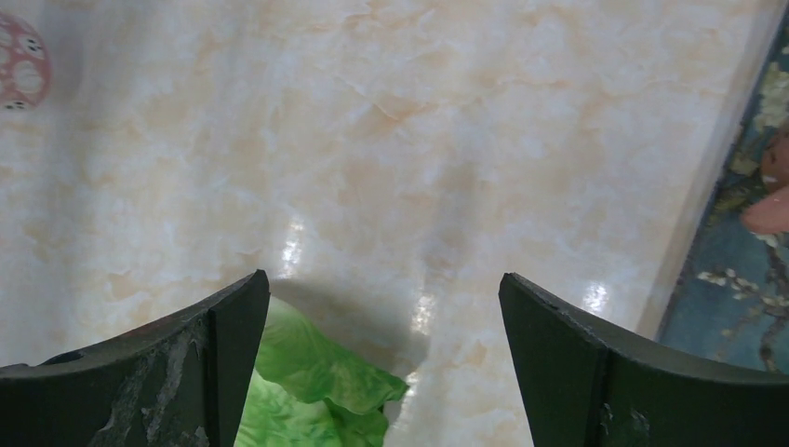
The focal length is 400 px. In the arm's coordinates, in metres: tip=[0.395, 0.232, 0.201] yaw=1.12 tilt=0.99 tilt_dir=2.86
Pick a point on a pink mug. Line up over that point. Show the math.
Pink mug: at (25, 69)
Spot straight below the gripper: (443, 273)
Offset right in the picture ≈ -0.364 m
Offset up in the picture ≈ 0.178 m
Picture right, in the arm's axes = (cos(yaw), sin(yaw)) = (cos(1.12), sin(1.12)) = (0.436, 0.900)
Picture up, in the arm's axes = (-sin(yaw), cos(yaw)) = (-0.900, 0.436)
Move = offset right * picture right + offset up * picture up = -0.364 * (0.436, 0.900) + 0.178 * (-0.900, 0.436) = (-0.319, -0.250) m
Target = tip + move = (0.395, 0.232) + (-0.319, -0.250) = (0.076, -0.018) m
Distance to move = sqrt((-0.319)^2 + (-0.250)^2) = 0.405 m
Lined up before the move (within 0.02 m)? 0.405 >= 0.02, so no
